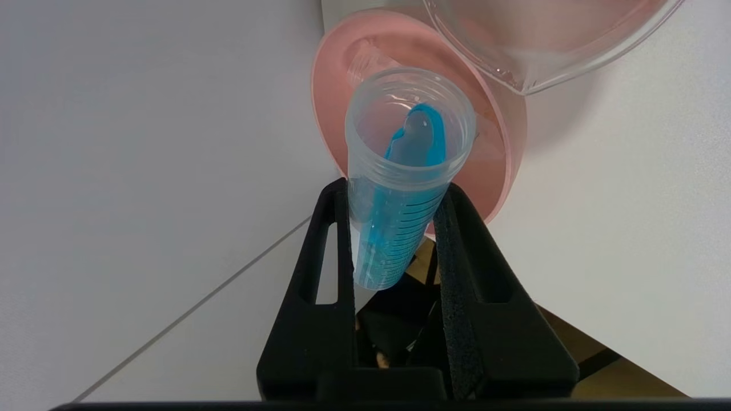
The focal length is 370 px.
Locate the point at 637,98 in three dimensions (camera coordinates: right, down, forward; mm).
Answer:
(149, -56, 197)

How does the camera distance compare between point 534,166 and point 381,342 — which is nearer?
point 534,166

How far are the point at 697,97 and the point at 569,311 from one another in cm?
20.8

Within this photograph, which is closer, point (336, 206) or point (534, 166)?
point (336, 206)

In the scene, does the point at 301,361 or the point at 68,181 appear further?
the point at 68,181

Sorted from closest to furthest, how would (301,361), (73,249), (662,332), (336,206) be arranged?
(301,361)
(336,206)
(73,249)
(662,332)

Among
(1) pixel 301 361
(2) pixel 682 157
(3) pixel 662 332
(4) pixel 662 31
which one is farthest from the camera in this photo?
(3) pixel 662 332

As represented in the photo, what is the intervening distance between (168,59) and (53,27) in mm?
59

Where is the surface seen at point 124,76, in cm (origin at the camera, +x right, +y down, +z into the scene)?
(-14.5, -7.8, 22.4)

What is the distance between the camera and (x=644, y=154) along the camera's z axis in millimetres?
211

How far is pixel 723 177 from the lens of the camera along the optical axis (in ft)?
0.627

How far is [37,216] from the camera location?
0.735ft

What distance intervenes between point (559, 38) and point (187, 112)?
0.247 m

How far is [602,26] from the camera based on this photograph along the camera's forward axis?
191mm

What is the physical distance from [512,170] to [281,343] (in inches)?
5.94

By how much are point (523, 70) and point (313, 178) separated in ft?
0.996

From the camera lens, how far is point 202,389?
0.434 metres

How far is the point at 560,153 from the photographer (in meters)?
0.247

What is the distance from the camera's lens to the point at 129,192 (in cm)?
26.0

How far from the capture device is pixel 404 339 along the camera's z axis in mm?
956

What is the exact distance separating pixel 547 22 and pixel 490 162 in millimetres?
88

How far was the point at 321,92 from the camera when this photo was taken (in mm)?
261

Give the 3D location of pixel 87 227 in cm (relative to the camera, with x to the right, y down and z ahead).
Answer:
(-18.7, 1.7, 24.9)
